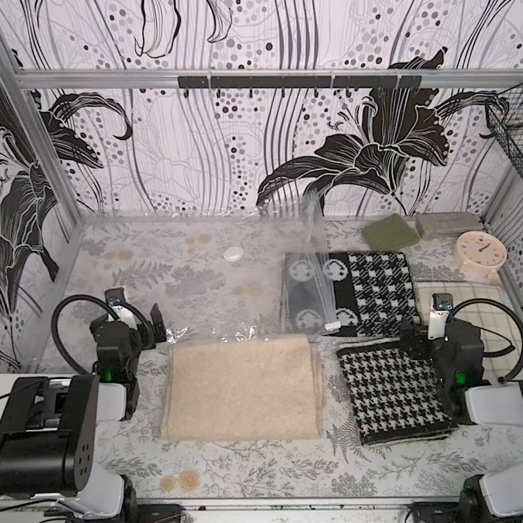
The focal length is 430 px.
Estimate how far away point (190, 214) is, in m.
1.258
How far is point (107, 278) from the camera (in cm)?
111.6
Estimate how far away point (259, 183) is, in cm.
118.9
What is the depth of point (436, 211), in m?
1.264
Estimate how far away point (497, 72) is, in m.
0.947
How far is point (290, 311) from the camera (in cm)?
99.9
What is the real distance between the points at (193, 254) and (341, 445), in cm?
59.8
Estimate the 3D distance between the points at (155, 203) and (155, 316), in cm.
46.0
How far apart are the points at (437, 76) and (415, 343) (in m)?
0.576
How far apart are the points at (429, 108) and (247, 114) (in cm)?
42.8
